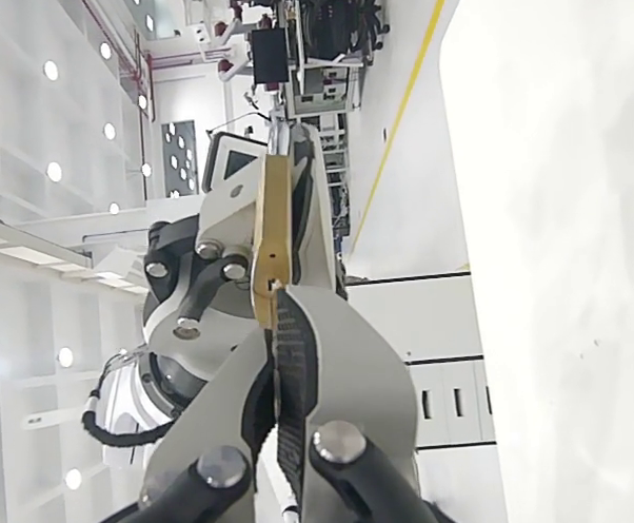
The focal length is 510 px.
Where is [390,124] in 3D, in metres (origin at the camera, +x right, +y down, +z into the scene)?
(0.519, -0.971, 3.879)

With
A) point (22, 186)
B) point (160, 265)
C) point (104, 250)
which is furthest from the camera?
point (104, 250)

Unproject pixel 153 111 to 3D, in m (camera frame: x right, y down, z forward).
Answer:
(-1.780, -1.642, 5.542)

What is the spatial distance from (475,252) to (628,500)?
0.289 metres

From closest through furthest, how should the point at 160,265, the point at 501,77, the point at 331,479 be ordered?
the point at 331,479, the point at 160,265, the point at 501,77

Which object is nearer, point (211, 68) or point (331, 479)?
point (331, 479)

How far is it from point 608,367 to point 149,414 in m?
0.292

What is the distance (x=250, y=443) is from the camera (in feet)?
0.311

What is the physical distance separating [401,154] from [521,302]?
3245 mm

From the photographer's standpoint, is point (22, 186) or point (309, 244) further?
point (22, 186)

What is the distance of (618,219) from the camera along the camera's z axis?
0.323 meters

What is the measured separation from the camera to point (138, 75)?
17.781 ft

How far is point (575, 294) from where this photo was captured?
38.0 cm

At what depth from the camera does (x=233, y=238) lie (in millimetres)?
181

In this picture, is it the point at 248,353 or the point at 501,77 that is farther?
the point at 501,77

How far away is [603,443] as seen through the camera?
354 millimetres

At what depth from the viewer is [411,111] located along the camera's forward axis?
3306 mm

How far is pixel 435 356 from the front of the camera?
6.727ft

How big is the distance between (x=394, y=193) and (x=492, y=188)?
3.429 m

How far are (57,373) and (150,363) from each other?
14.117 ft

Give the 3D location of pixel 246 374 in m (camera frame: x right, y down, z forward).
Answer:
(-0.015, 0.024, 0.106)

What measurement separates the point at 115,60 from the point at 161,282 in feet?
19.371

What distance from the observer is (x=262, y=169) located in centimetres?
16.2
